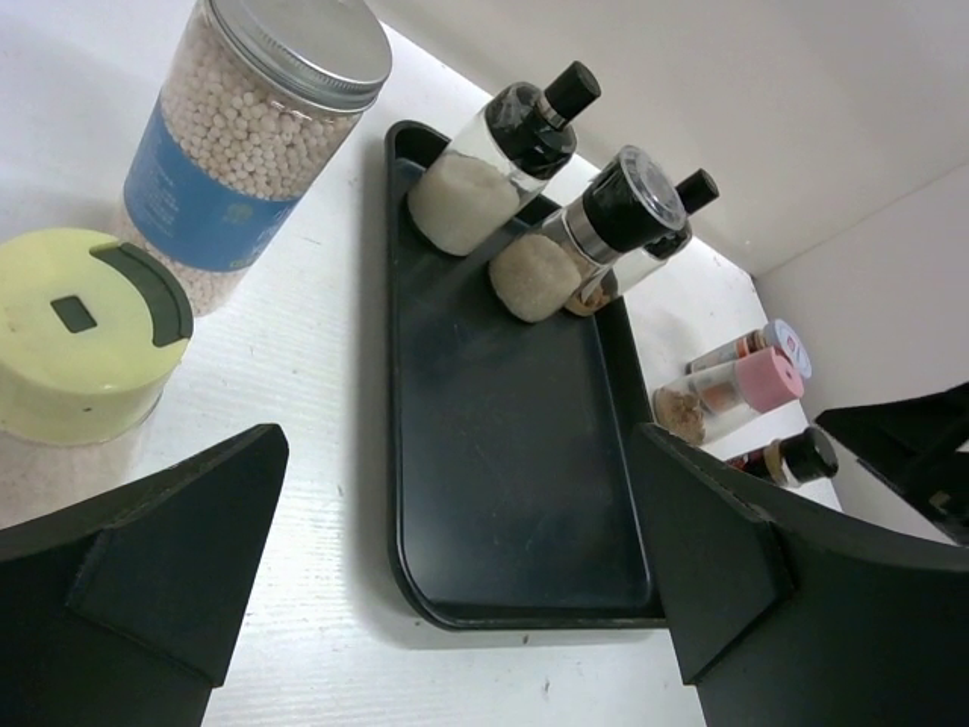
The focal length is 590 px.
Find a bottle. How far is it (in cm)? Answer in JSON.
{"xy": [512, 147], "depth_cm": 34.9}
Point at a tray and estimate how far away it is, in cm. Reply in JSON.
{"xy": [517, 415], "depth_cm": 39.4}
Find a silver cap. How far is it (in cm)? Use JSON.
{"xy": [321, 49], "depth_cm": 17.8}
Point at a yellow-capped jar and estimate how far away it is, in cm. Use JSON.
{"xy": [96, 317], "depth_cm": 14.2}
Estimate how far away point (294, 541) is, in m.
0.260
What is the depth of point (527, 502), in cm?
36.5
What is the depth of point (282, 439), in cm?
15.1
